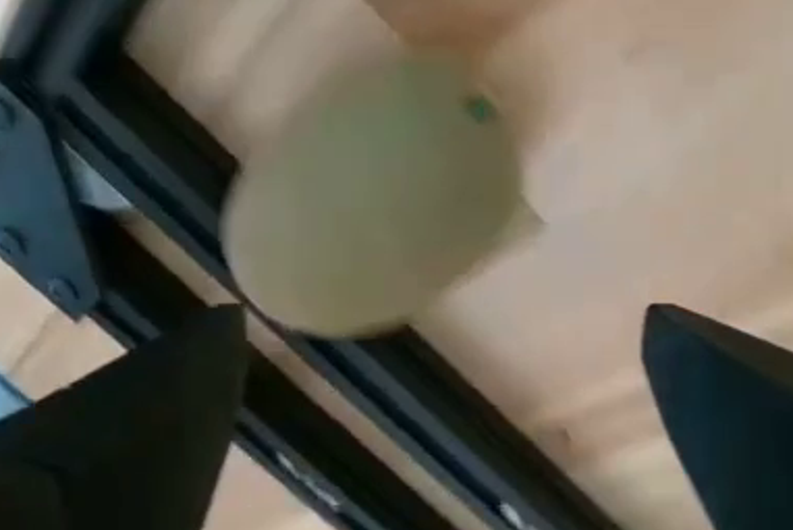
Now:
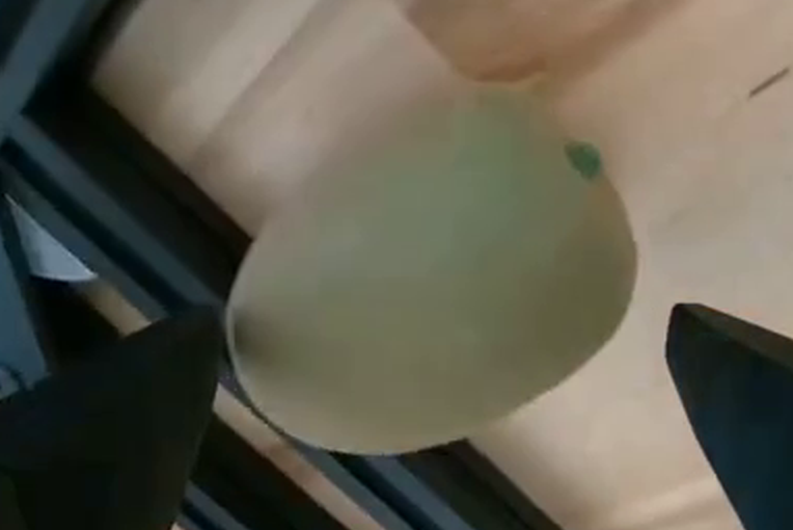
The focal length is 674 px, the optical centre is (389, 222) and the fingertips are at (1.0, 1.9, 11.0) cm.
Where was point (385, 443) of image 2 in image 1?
[337, 321]
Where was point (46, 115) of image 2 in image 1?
[93, 79]
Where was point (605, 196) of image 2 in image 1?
[497, 135]
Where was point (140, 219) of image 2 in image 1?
[163, 157]
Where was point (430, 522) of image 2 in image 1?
[397, 408]
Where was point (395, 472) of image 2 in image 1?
[359, 357]
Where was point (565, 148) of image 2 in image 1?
[464, 102]
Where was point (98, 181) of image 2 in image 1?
[132, 128]
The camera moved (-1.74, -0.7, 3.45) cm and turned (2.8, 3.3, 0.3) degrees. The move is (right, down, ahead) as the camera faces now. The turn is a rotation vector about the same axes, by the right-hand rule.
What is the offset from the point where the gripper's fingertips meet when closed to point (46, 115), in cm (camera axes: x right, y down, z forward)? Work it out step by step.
Match in image 1: (93, 79)
Lens distortion: small
Without the rotation = (93, 79) rotated by (-2.8, -3.3, -0.3) degrees = (48, 111)
Disparity in y = 111 − 115 = -4 px, too small to triangulate
Estimated depth ≈ 12.8 cm
Right of the camera = (x − centre x) × depth ÷ focal length = (46 − 389) × 12.8 ÷ 674 = -6.5 cm
Down from the camera = (y − centre y) × depth ÷ focal length = (115 − 222) × 12.8 ÷ 674 = -2.0 cm
Offset = (right, down, depth) − fingertips = (-6.5, -2.0, 12.8) − (1.0, 1.9, 11.0) = (-7.5, -3.9, 1.8) cm
Between the fingers? no
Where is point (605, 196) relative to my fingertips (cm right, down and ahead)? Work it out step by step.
Match in image 1: (497, 135)
Lens distortion: small
Without the rotation = (497, 135) rotated by (-2.8, -3.3, -0.3) degrees = (457, 168)
Disparity in x = 457 − 605 = -148 px
Pixels from centre = 457 − 389 = 68 px
Depth = (focal length × move right − pixels from centre × move ahead) ÷ disparity = (674 × (-1.74) − 68 × 3.45) ÷ (-148) = (-1172.76 − 234.6) ÷ (-148) = -1407.36 ÷ (-148) = 9.5 cm
Right of the camera = (x − centre x) × depth ÷ focal length = (605 − 389) × 9.5 ÷ 674 = 3.0 cm
Down from the camera = (y − centre y) × depth ÷ focal length = (196 − 222) × 9.5 ÷ 674 = -0.4 cm
Offset = (right, down, depth) − fingertips = (3.0, -0.4, 9.5) − (1.0, 1.9, 11.0) = (2.0, -2.3, -1.5) cm
Between the fingers? no
